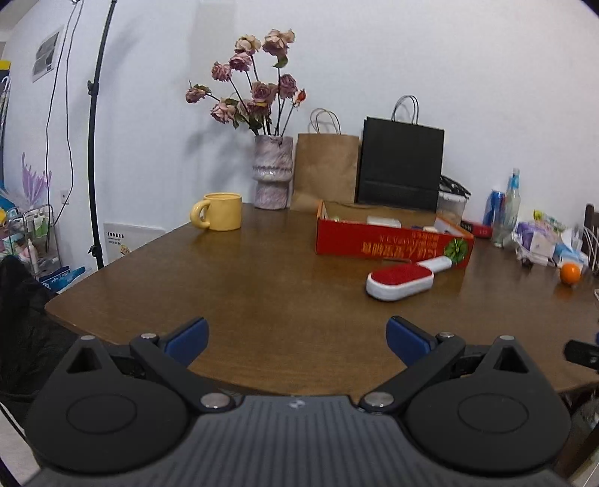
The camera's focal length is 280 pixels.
Camera-to-brown table at 262,285 range? Report lengths in mm. A rough figure will do.
399 millimetres.
Camera-to-yellow mug at 221,212 range? Report lengths in mm. A rough figure will do.
618 millimetres.
Camera-to-red cardboard box at 389,245 range? Report lengths in mm. A rough figure will do.
508 millimetres.
Camera-to-brown bag at 326,169 range? Report lengths in mm. A rough figure will do.
860 millimetres.
Camera-to-spot at pixel 91,163 range? Report lengths in mm. A rough figure will do.
711 millimetres.
Camera-to-black bag at 401,165 range? Report lengths in mm. A rough figure will do.
772 millimetres.
